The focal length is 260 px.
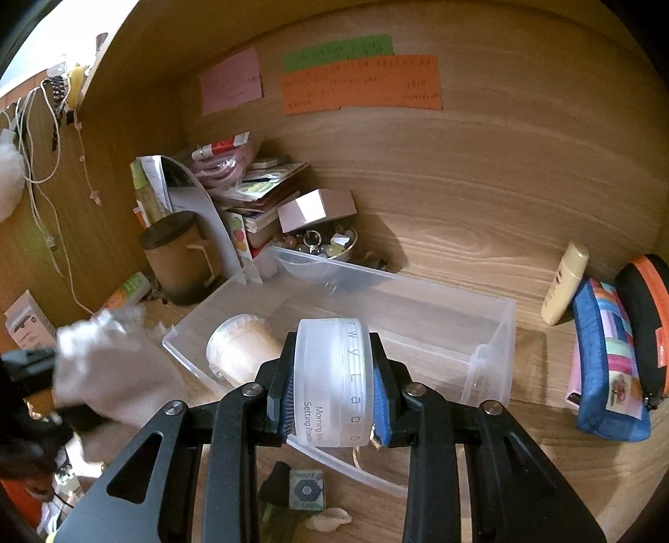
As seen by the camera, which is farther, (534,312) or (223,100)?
(223,100)

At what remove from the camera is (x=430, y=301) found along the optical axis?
211mm

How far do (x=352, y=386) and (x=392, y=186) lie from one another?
0.845ft

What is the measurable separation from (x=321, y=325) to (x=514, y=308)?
0.15 metres

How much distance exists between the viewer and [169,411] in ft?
0.20

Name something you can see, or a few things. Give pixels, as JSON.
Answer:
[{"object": "clear bin", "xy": [489, 334]}]

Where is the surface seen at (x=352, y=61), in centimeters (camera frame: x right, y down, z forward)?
(2.3, -24.1, 21.2)

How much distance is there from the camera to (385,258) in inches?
13.84

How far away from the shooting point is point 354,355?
9.6 cm

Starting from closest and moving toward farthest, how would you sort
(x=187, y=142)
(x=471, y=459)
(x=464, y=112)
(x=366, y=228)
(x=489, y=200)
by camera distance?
(x=471, y=459)
(x=464, y=112)
(x=489, y=200)
(x=366, y=228)
(x=187, y=142)

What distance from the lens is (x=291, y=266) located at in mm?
294

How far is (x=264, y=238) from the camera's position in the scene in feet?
1.05

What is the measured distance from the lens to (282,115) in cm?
29.7

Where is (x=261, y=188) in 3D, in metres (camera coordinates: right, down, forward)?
(-0.079, -0.102, 0.275)

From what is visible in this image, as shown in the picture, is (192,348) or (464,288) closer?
(192,348)

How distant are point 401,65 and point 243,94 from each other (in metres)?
0.23

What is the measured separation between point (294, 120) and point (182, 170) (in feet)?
0.52

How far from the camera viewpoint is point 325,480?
0.494 ft
